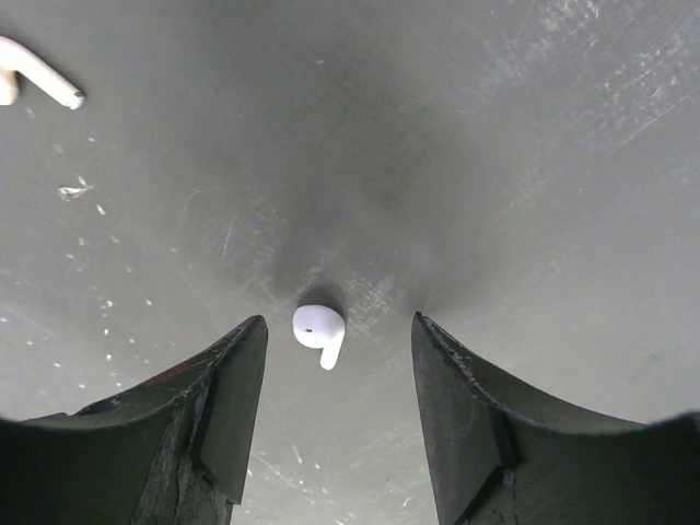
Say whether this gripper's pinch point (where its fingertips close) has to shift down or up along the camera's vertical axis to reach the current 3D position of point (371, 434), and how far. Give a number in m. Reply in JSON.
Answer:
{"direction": "down", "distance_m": 0.057}

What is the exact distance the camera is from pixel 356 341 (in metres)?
0.17

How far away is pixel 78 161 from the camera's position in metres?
0.14

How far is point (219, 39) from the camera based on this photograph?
11.3cm

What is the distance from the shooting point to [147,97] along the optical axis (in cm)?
12.4

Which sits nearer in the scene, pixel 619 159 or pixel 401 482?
pixel 619 159

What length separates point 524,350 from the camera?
0.16m

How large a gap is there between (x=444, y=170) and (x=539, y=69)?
35 millimetres

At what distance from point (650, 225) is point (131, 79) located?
15.7 cm

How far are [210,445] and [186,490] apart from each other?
1.3 cm

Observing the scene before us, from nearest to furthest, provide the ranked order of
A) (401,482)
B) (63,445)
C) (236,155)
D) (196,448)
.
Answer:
(63,445), (196,448), (236,155), (401,482)

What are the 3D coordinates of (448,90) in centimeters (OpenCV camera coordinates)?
(2.6, -4.6, 11.3)

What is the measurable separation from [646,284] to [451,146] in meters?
0.08

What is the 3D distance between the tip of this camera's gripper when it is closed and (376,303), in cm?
1.6

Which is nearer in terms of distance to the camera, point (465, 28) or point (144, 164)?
point (465, 28)

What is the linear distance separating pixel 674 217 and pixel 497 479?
0.10 m

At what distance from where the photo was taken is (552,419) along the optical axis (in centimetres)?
6.6

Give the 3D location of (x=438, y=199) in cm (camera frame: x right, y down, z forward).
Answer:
(2.7, -2.0, 13.0)

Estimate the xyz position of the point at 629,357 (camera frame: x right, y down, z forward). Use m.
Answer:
(0.100, 0.033, 0.152)

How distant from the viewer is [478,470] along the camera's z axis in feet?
0.24

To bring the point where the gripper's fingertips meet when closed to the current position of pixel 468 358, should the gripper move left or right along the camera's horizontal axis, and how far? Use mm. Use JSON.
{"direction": "right", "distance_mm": 32}

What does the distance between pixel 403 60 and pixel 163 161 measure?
3.11 inches

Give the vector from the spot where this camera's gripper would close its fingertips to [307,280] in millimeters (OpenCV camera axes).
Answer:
(-11, -15, 3)

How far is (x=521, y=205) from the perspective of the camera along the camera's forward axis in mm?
127

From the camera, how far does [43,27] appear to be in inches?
4.62

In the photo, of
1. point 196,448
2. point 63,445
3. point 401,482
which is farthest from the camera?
point 401,482

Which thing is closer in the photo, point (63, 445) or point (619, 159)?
point (63, 445)
